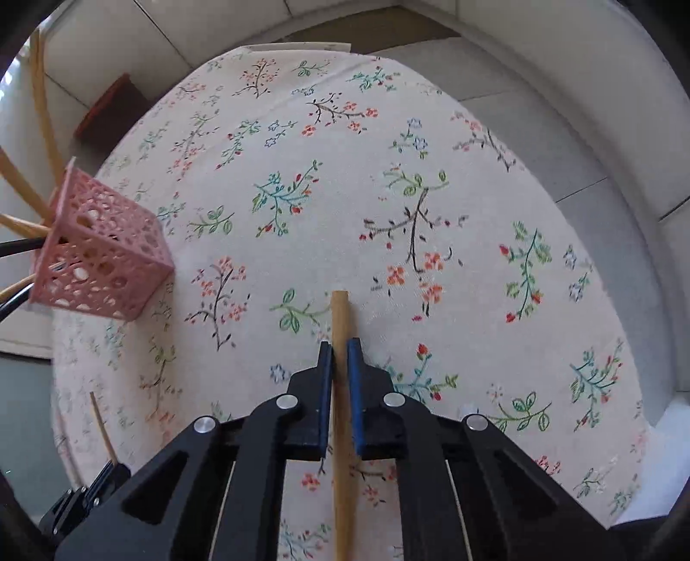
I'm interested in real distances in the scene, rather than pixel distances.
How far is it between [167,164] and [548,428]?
362 millimetres

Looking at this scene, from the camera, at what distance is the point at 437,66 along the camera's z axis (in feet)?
1.56

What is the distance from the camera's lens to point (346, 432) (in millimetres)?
118

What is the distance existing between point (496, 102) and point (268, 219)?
0.60 m

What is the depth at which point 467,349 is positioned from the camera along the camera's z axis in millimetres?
114

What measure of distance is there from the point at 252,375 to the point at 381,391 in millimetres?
81

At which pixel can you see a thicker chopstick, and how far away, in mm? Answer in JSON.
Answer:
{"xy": [339, 315], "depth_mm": 129}

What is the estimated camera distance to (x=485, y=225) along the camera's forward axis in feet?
0.40

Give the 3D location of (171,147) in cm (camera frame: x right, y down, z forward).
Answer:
(-17.8, -14.4, 21.0)

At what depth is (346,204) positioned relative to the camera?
0.14 meters

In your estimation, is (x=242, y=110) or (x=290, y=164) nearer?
(x=290, y=164)

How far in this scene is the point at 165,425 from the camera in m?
0.15

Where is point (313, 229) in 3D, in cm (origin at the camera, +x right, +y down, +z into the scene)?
(-1.5, -3.1, 14.7)

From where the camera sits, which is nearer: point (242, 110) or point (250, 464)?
point (250, 464)

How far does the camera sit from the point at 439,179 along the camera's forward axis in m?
0.14

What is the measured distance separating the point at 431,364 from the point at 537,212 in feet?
0.34

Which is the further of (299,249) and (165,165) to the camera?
(165,165)

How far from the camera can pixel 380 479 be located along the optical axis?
0.11 meters
